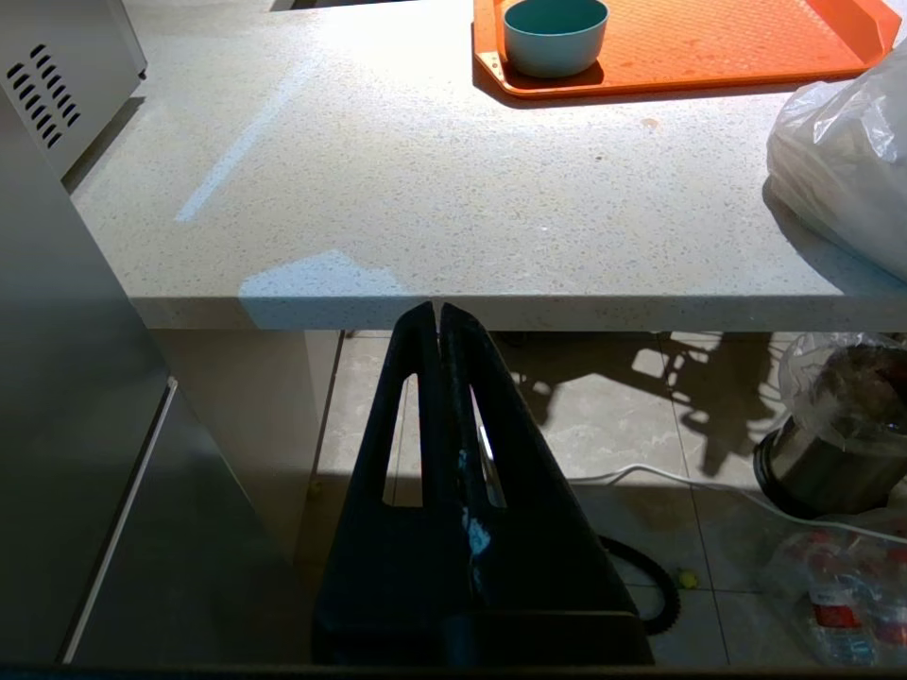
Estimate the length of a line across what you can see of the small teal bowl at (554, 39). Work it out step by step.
Actual size ≈ 9.8 cm
Edge pixels: (505, 39), (602, 39)
Size in the image = 602 − 505 = 97 px
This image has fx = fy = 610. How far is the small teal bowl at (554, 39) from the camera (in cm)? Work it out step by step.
Distance from the camera = focal length × actual size ÷ size in the image = 610 × 9.8 ÷ 97 = 61.6 cm
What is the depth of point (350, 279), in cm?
48.6
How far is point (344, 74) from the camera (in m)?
0.724
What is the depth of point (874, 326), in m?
0.440
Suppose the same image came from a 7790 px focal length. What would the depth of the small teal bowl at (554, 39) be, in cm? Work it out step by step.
Distance from the camera = focal length × actual size ÷ size in the image = 7790 × 9.8 ÷ 97 = 787.0 cm
